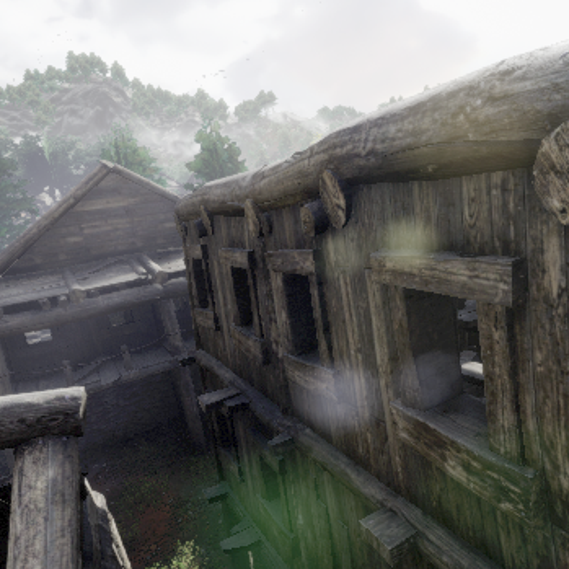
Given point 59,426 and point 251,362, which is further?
point 251,362

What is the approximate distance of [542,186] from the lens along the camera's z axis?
211 cm

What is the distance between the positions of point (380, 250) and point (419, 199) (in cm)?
55

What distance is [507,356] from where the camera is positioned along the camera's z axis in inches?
99.6

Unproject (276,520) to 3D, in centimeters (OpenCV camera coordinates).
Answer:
(-8, 339, 746)

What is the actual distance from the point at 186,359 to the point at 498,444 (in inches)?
323

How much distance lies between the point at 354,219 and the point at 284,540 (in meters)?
5.24

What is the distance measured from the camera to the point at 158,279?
55.3 ft

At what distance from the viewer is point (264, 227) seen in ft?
19.2

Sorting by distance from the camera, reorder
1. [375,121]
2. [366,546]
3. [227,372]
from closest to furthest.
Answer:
[375,121], [366,546], [227,372]

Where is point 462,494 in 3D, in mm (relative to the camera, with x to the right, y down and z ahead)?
(1186, 1404, 3266)

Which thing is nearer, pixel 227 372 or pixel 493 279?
pixel 493 279

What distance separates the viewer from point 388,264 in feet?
11.0

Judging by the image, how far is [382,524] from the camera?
389cm

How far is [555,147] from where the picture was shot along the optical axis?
2.01 metres

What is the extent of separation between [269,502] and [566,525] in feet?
20.1

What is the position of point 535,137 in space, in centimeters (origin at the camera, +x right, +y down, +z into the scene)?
(110, -64, 215)

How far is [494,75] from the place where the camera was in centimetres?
244

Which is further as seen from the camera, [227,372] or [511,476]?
[227,372]

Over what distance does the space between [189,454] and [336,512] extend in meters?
12.7

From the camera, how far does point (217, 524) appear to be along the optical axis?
1409 cm

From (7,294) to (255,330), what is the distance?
39.5ft

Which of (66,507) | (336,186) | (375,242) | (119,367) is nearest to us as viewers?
(375,242)
